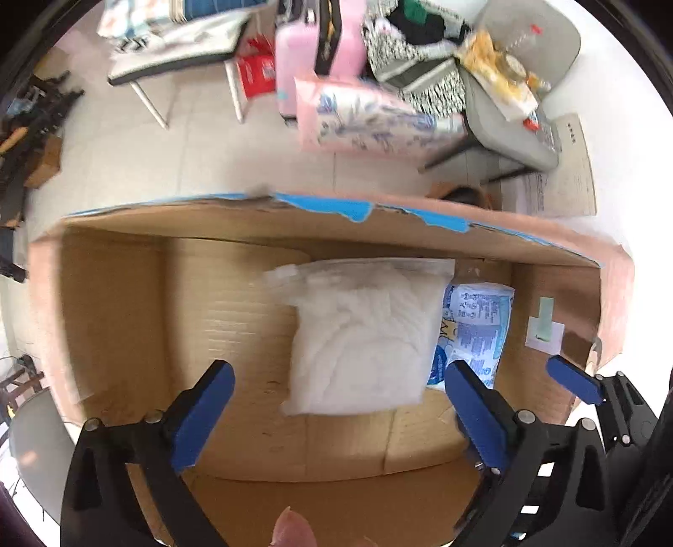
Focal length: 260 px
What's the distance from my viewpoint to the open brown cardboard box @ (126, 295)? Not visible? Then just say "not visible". 11.9cm.
